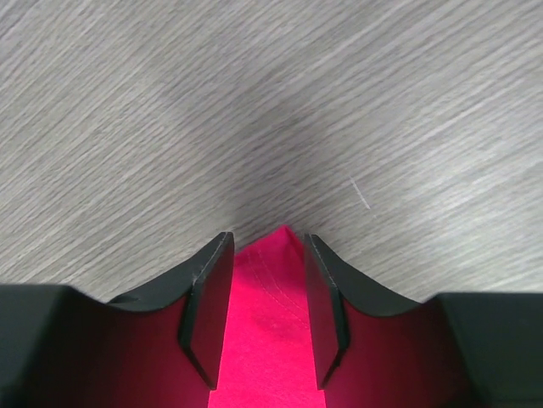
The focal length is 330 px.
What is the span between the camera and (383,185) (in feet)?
0.465

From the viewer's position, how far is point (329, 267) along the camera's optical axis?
0.103 m

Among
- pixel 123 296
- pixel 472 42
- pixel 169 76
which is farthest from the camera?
pixel 169 76

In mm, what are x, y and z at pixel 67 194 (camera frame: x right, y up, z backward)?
(-109, 5, -174)

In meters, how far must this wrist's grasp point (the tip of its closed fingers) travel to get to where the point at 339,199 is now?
0.038

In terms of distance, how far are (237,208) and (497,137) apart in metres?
0.113

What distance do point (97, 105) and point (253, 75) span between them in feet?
0.261

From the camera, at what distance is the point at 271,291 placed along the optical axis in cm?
15.9

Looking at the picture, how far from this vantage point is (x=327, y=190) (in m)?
0.147

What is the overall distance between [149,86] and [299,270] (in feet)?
0.364

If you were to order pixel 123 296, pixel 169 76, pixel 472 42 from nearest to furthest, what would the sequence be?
pixel 123 296 < pixel 472 42 < pixel 169 76

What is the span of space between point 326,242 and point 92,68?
139 millimetres

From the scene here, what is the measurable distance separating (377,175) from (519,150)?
0.054 m

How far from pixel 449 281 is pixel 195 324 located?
0.374 ft

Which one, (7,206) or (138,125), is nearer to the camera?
(138,125)

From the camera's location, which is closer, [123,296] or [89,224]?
[123,296]

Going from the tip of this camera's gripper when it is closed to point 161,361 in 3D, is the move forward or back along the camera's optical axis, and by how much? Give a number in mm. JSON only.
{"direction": "back", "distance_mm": 87}

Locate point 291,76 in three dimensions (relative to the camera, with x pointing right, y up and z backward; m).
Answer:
(0.008, 0.054, -0.141)

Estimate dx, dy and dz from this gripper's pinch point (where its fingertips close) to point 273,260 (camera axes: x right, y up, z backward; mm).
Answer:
(3, -9, -7)

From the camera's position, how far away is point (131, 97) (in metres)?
0.157

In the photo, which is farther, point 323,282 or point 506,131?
point 506,131

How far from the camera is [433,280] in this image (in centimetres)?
14.5

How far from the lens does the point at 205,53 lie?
147 mm

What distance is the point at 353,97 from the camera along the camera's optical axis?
0.138m

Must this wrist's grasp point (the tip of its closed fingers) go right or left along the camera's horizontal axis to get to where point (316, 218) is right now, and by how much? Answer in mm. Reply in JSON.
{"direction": "right", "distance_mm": 22}

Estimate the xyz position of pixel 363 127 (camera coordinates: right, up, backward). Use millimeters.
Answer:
(38, 32, -139)

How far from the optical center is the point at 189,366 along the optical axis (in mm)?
79
